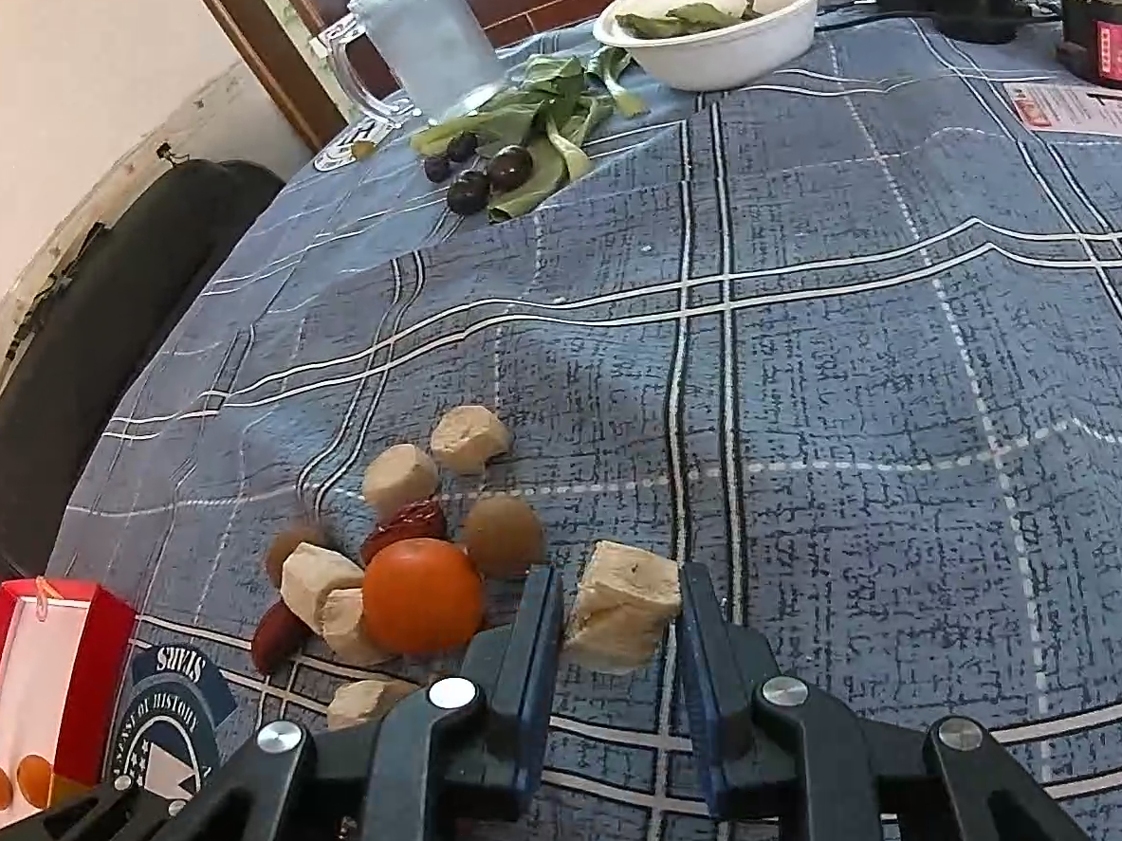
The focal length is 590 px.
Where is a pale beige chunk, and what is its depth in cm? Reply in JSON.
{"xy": [625, 616], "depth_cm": 10.6}
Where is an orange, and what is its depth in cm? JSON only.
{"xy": [421, 595], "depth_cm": 13.9}
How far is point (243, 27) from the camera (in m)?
0.962
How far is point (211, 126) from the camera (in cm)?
114.3
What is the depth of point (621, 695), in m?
0.130
